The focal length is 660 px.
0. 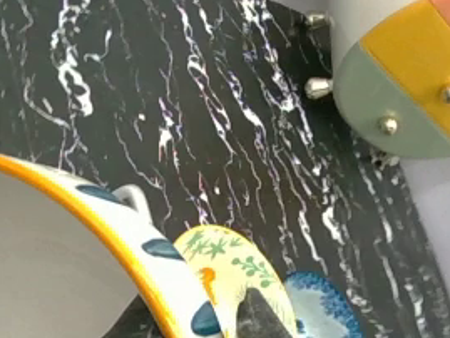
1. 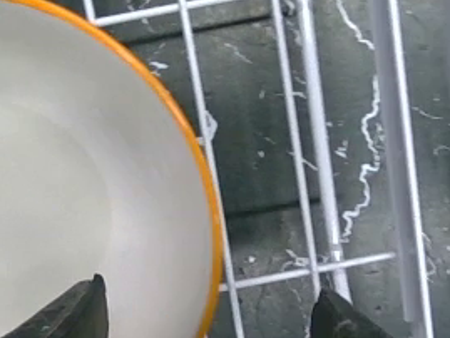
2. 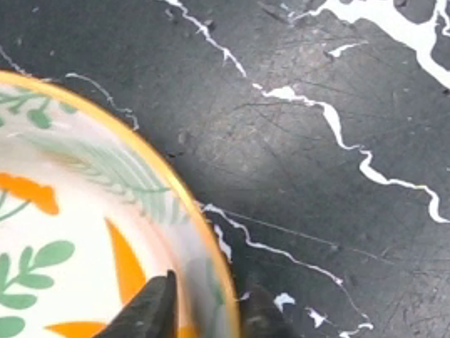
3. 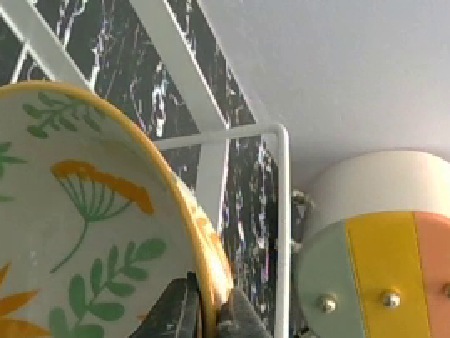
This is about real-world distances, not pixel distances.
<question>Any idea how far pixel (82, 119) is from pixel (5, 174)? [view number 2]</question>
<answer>1.9 inches.</answer>
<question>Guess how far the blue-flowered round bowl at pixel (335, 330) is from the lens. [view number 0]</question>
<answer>20.7 inches.</answer>
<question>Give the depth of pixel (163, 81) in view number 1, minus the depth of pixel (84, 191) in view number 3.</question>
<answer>2.0 inches.</answer>
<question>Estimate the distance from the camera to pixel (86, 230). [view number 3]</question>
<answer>7.3 inches.</answer>
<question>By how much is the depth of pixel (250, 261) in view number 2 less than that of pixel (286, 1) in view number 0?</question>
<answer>24.5 inches.</answer>
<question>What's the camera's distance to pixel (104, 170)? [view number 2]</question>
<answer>7.0 inches.</answer>
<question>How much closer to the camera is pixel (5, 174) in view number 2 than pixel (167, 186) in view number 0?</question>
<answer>12.9 inches.</answer>
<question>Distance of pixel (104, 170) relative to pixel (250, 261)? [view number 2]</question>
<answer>2.2 inches.</answer>
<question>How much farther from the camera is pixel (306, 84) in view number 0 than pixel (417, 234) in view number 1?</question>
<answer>20.0 inches.</answer>
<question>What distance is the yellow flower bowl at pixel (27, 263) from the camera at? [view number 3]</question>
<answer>7.5 inches.</answer>
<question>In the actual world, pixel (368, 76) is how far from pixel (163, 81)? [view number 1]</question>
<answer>2.9 inches.</answer>
